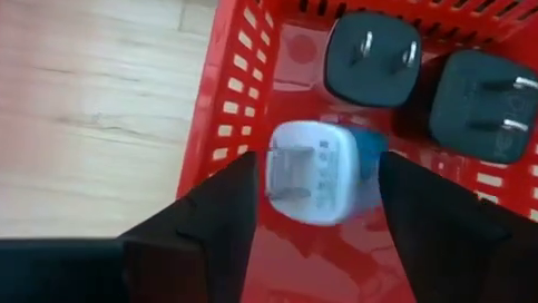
> Left/right offset of the white charger plug with respect to the end effector? Give it in meters.
The left-right offset of the white charger plug with respect to the end effector is 0.003 metres left.
> Depth to the white charger plug, please. Give it in meters.
The white charger plug sits 0.106 metres from the camera.
